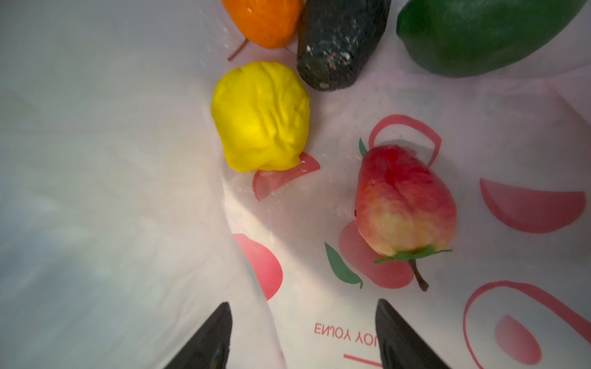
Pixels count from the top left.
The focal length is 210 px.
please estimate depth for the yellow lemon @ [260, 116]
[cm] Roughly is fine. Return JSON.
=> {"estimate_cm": 13}
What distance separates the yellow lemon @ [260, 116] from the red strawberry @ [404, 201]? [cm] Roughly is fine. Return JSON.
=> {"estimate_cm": 10}
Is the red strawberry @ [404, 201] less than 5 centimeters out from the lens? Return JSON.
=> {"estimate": false}
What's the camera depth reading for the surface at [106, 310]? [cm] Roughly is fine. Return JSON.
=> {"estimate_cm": 24}
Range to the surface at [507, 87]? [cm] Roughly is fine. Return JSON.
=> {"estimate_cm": 14}
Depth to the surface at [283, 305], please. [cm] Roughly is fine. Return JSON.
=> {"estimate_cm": 18}
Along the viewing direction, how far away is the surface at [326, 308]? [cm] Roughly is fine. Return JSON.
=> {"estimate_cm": 18}
